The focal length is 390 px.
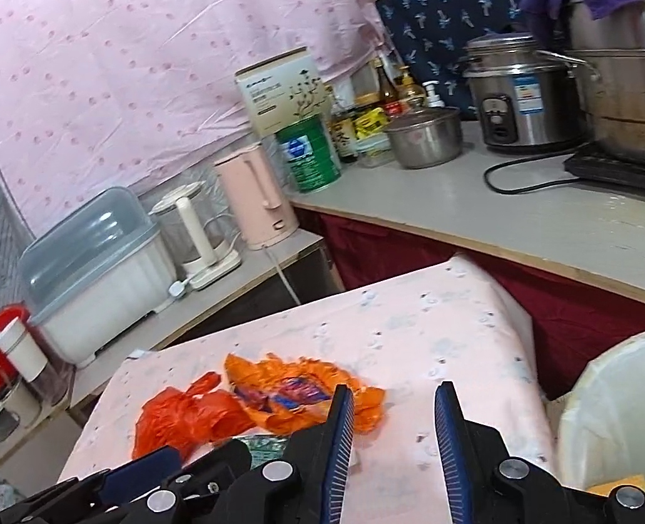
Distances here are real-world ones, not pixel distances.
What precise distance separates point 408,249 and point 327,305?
27.1 centimetres

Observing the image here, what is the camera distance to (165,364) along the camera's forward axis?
61.2cm

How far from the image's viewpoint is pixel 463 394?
1.031ft

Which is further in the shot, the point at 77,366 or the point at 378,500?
the point at 77,366

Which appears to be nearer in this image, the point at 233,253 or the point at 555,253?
the point at 555,253

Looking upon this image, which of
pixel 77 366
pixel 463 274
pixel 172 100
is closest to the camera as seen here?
pixel 463 274

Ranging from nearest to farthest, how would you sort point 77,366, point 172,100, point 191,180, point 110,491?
point 110,491
point 77,366
point 172,100
point 191,180

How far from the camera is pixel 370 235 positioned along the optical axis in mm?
898

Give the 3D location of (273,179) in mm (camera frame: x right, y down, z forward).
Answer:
(-117, -189, 877)

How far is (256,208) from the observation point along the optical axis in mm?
925

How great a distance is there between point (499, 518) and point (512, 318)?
39.1cm

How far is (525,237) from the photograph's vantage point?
1.457ft

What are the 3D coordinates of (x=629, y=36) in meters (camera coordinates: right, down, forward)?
(0.367, -0.311, 0.318)

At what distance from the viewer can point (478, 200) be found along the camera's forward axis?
0.59 metres

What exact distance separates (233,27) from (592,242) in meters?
1.08

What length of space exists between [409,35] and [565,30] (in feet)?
2.70

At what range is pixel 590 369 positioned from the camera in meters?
0.26

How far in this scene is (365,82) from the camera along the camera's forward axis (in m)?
1.27

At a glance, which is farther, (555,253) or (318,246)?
(318,246)

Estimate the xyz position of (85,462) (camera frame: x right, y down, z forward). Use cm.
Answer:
(-38.8, 28.8, 46.3)

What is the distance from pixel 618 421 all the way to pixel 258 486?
37.9 cm

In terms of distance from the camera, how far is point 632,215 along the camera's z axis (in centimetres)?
39.0

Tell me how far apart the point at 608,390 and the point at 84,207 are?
1.04m
